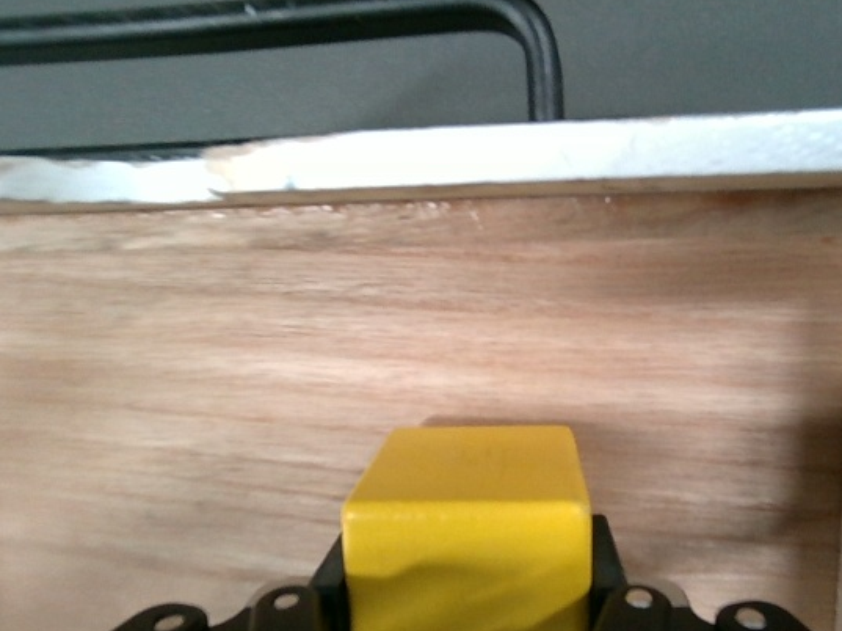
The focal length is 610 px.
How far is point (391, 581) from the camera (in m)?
0.12
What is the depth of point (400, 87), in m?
0.26
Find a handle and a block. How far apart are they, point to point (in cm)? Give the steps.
Handle: at (464, 3), depth: about 12.4 cm
Block: at (468, 521), depth: about 11.7 cm
Gap in the image plane: about 10.4 cm
Depth gap = 12.4 - 11.7 = 0.7 cm
Total distance = sqrt(gap in the image plane^2 + depth gap^2) = sqrt(10.4^2 + 0.7^2) = 10.4 cm
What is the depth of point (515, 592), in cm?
12.0
